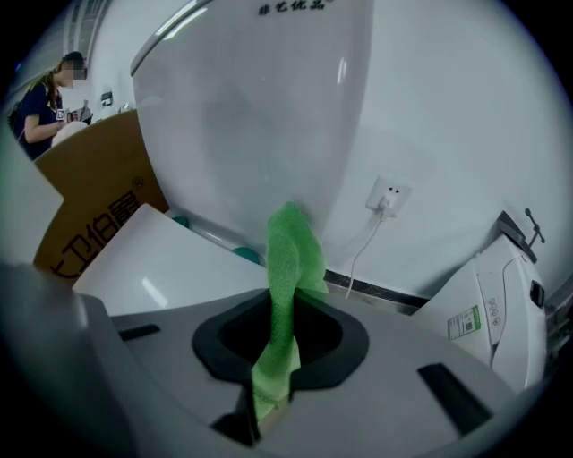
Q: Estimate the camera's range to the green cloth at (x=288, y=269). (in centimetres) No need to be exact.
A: Roughly 10 cm from the viewpoint.
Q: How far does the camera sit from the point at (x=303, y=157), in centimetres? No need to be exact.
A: Somewhere near 9 cm.
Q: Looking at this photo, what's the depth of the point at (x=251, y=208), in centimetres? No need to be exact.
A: Estimated at 15 cm.
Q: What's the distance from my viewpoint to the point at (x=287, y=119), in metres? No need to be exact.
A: The point at (x=287, y=119) sits about 0.08 m away.
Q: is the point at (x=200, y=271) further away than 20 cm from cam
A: no
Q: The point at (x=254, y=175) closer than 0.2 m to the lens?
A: yes
